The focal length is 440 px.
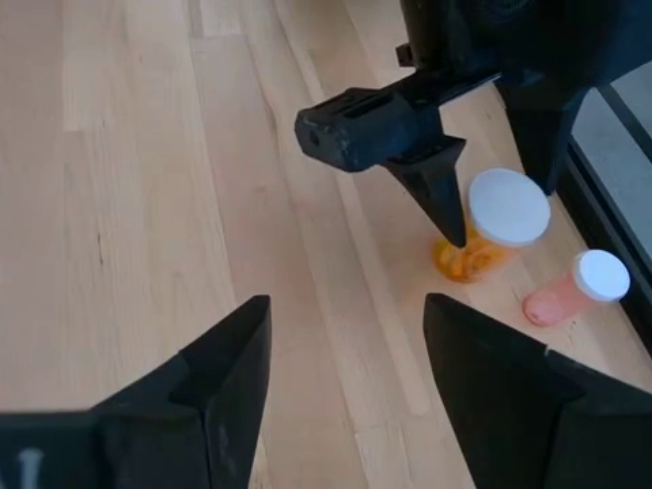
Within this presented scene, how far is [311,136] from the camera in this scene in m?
0.19

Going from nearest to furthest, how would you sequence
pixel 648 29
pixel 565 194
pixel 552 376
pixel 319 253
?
pixel 552 376, pixel 648 29, pixel 319 253, pixel 565 194

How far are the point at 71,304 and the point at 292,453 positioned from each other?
0.15 metres

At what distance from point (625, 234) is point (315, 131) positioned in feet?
0.76

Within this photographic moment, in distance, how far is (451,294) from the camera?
278 mm

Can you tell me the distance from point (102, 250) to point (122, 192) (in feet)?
0.14

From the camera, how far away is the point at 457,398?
0.09 m

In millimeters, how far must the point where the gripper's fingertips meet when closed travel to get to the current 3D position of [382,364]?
154

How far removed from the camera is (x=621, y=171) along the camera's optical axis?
57.89 inches

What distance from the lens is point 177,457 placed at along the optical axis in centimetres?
4.8

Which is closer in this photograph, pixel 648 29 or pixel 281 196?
pixel 648 29

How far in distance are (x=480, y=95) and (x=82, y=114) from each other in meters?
0.31

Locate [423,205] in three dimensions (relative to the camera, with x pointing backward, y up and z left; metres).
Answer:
(-0.229, 0.020, -0.050)

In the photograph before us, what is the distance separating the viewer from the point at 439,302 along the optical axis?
0.10m

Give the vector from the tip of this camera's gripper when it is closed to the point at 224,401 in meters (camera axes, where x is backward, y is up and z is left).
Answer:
(0.044, -0.005, 0.023)

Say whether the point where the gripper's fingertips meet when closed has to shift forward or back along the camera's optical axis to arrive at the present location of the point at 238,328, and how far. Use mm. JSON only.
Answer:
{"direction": "back", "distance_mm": 26}

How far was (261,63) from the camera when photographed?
351mm

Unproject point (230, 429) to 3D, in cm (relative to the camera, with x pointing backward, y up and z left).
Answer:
(-6.8, -2.9, 1.5)

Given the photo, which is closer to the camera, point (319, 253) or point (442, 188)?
point (442, 188)

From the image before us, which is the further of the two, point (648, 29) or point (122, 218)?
point (122, 218)

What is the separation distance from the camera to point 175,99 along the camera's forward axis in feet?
1.06

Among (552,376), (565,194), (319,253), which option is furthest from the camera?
(565,194)

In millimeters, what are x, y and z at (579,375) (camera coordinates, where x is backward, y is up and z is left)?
(-67, -20, -38)

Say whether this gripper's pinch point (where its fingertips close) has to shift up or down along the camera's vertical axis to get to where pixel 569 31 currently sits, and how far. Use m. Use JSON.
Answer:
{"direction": "up", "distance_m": 0.094}

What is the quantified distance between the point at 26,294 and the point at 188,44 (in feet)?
0.74

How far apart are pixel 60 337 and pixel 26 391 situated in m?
0.03

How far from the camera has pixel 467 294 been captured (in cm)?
27.9
